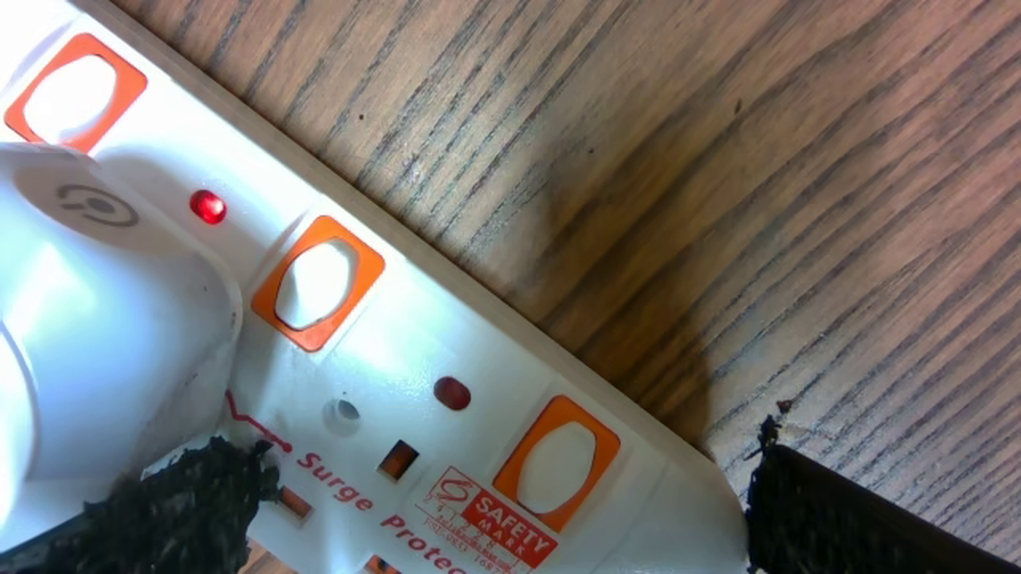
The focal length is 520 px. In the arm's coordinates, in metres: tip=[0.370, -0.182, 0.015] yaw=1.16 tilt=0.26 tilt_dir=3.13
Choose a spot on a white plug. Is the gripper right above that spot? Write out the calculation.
White plug: pixel (96, 303)
Where the gripper would land: (505, 474)
Gap right in the picture: about -0.049 m
Gap up in the picture: about 0.038 m
Picture right, in the arm's axes = (cos(yaw), sin(yaw)) = (cos(1.16), sin(1.16)) = (0.399, 0.917)
Picture up, in the arm's axes = (-sin(yaw), cos(yaw)) = (-0.917, 0.399)
Move = gap right * picture right + gap up * picture up = -0.049 * (0.399, 0.917) + 0.038 * (-0.917, 0.399) = (-0.054, -0.030) m
Target = tip + move = (0.370, -0.182) + (-0.054, -0.030) = (0.316, -0.212) m
Distance to move = sqrt((-0.054)^2 + (-0.030)^2) = 0.062 m
Lined up (within 0.02 m)? 0.062 >= 0.02, so no
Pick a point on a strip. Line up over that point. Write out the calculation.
Strip: pixel (399, 383)
Where the gripper would land: (505, 474)
Gap right in the picture: about -0.019 m
Gap up in the picture: about 0.017 m
Picture right, in the arm's axes = (cos(yaw), sin(yaw)) = (cos(1.16), sin(1.16)) = (0.399, 0.917)
Picture up, in the arm's axes = (-sin(yaw), cos(yaw)) = (-0.917, 0.399)
Move = gap right * picture right + gap up * picture up = -0.019 * (0.399, 0.917) + 0.017 * (-0.917, 0.399) = (-0.023, -0.011) m
Target = tip + move = (0.370, -0.182) + (-0.023, -0.011) = (0.347, -0.193) m
Distance to move = sqrt((-0.023)^2 + (-0.011)^2) = 0.025 m
Already lined up (within 0.02 m)? 0.025 >= 0.02, so no
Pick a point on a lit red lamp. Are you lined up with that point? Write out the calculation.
Lit red lamp: pixel (206, 206)
Where the gripper would land: (505, 474)
Gap right in the picture: about -0.055 m
Gap up in the picture: about 0.048 m
Picture right, in the arm's axes = (cos(yaw), sin(yaw)) = (cos(1.16), sin(1.16)) = (0.399, 0.917)
Picture up, in the arm's axes = (-sin(yaw), cos(yaw)) = (-0.917, 0.399)
Move = gap right * picture right + gap up * picture up = -0.055 * (0.399, 0.917) + 0.048 * (-0.917, 0.399) = (-0.066, -0.031) m
Target = tip + move = (0.370, -0.182) + (-0.066, -0.031) = (0.304, -0.213) m
Distance to move = sqrt((-0.066)^2 + (-0.031)^2) = 0.073 m
Lined up (within 0.02 m)? 0.073 >= 0.02, so no
